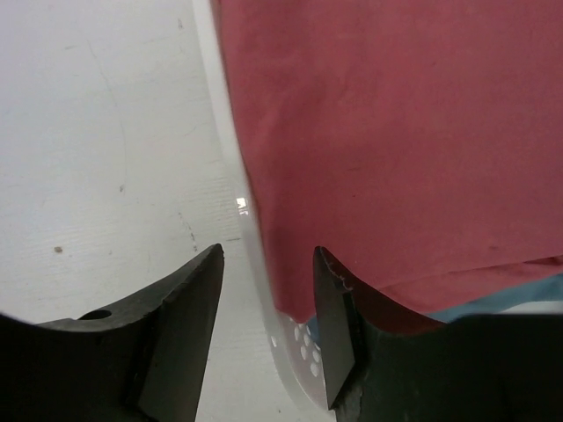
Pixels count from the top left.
Question: Point to a grey-blue t-shirt.
Answer: (497, 304)

Question: Could you work out the distance between point (110, 153) and point (152, 51)? Tell me briefly.
Answer: The distance separating point (110, 153) and point (152, 51) is roughly 8.3 cm.

Question: How far do you reckon the white lattice basket at (230, 167) is from point (482, 37)? Answer in a sentence.
Answer: Measured in 3D, the distance from the white lattice basket at (230, 167) to point (482, 37) is 17.6 cm.

Question: What's the camera depth reading for point (269, 258)? Tell me briefly.
Answer: Point (269, 258) sits 18.5 cm from the camera.

Question: From the camera's viewpoint, is point (178, 178) closer in than the dusty pinkish-red t-shirt at (396, 132)? (Y/N)
Answer: N.

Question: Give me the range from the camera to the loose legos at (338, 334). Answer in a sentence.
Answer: I can't tell, because I don't see any loose legos.

